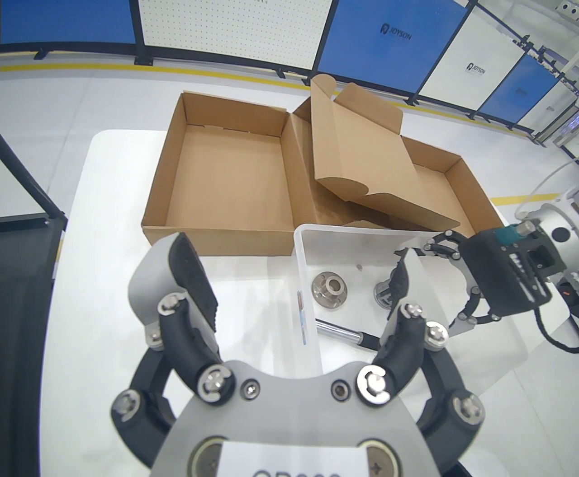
**Question:** Which is the more distant of the spot at (x=350, y=326) and the spot at (x=150, y=391)? Tell me briefly.
**Answer:** the spot at (x=350, y=326)

**Question:** Which is the more distant of the spot at (x=511, y=151) and the spot at (x=87, y=110)? Tell me briefly.
**Answer:** the spot at (x=511, y=151)

**Question:** Which is the more distant of the spot at (x=514, y=190) and the spot at (x=476, y=210)? Tell me briefly.
**Answer:** the spot at (x=514, y=190)

**Question:** How far does the spot at (x=363, y=55) lie from the point of view of this shot, in m? Roughly is fine. Tell me briefly.
**Answer:** Close to 1.9 metres.

**Question:** The spot at (x=514, y=190) to the spot at (x=476, y=210), how far, in m? Roughly is fine. Answer in a sentence.
**Answer:** My estimate is 2.5 metres.

